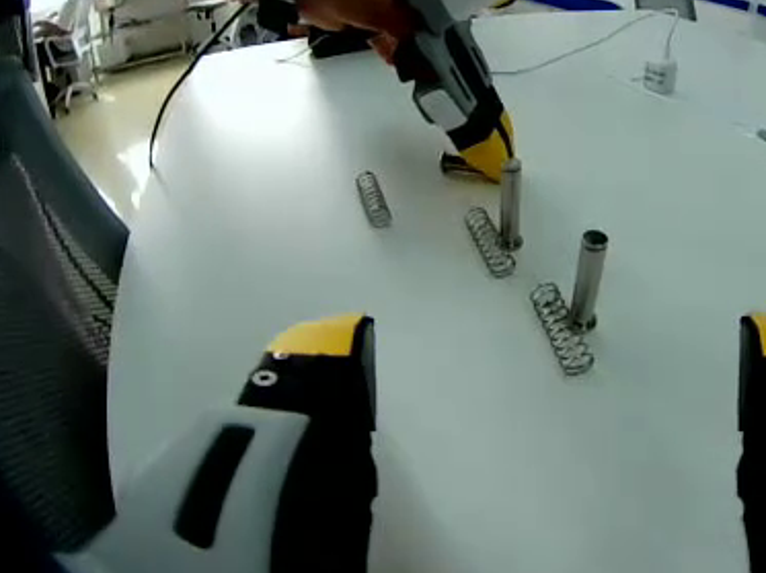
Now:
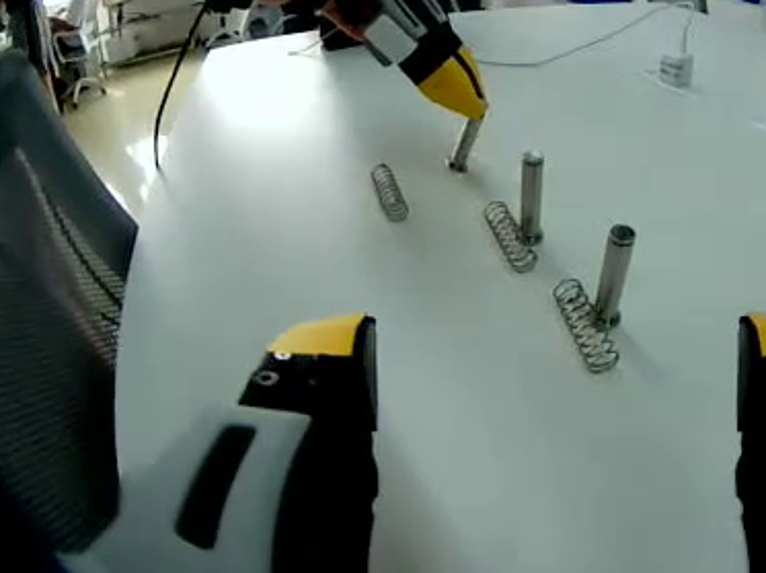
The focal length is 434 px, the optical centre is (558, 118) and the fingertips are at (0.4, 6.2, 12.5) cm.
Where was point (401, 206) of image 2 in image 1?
[384, 212]
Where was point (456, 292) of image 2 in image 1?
[440, 296]
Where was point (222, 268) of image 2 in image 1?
[215, 271]
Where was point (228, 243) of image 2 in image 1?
[221, 247]
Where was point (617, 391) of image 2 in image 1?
[593, 393]
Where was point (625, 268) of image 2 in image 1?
[599, 272]
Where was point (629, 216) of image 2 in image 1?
[603, 221]
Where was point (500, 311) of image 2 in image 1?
[481, 314]
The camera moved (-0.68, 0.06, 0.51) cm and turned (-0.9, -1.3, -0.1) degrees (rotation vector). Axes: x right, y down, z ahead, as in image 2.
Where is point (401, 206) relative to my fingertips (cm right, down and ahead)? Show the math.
Same point in image 1: (384, 212)
Lens distortion: small
Corrected for the turn = (384, 212) rotated by (0.9, 1.3, 0.1) degrees = (396, 204)
Parallax in x = 396 - 401 = -5 px, too small to triangulate
Depth ≈ 25.9 cm
Right of the camera ≈ -10.0 cm
Down from the camera ≈ 5.6 cm
Offset = (right, down, depth) - fingertips = (-10.0, 5.6, 25.9) - (0.4, 6.2, 12.5) = (-10.4, -0.6, 13.4) cm
If I closed now, would that point be between the fingertips? no
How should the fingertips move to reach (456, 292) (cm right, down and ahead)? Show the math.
Same point in image 1: (440, 296)
Lens distortion: too large to triangulate
Depth ≈ 20.9 cm
Right of the camera ≈ -5.3 cm
Down from the camera ≈ 9.1 cm
Offset = (right, down, depth) - fingertips = (-5.3, 9.1, 20.9) - (0.4, 6.2, 12.5) = (-5.7, 2.9, 8.4) cm
If I closed now, would that point be between the fingertips? no
